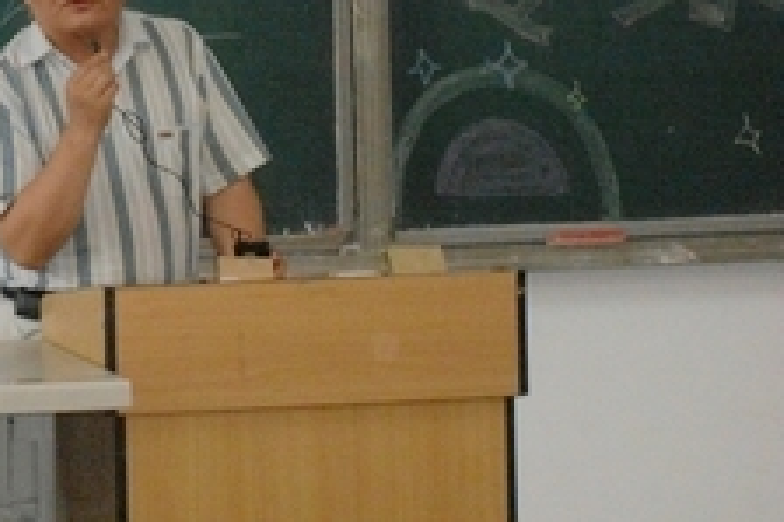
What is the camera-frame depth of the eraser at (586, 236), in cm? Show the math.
Edge pixels: (545, 237), (628, 235)
Actual span across the line of sight ≈ 15.5 cm
Span in pixels = √((628 − 545)² + (237 − 235)²) = 83 px
Focal length ≈ 4360 px
Distance = focal length × actual span ÷ span in pixels = 4360 × 15.5 ÷ 83 = 814.2 cm
